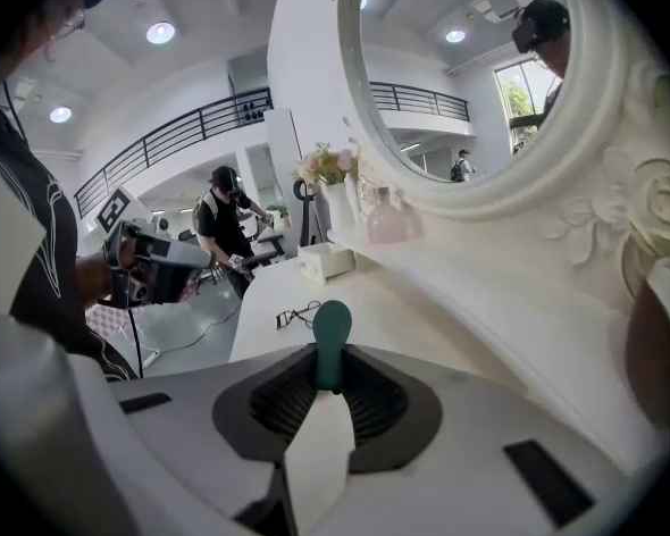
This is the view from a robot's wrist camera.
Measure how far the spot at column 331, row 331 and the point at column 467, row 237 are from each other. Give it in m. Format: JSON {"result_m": 0.237}
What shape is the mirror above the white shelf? The mirror looks round or oval.
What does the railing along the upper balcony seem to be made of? The balcony railing seems to be made of dark metal.
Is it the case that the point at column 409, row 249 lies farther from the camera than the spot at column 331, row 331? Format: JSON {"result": true}
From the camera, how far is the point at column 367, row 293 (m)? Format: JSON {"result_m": 0.349}
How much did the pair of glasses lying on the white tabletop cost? The photo doesn't show what the glasses cost, so I can't tell.
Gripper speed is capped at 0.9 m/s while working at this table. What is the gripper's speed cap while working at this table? The gripper's speed cap is 0.9 m/s.
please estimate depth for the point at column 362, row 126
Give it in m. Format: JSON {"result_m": 0.340}
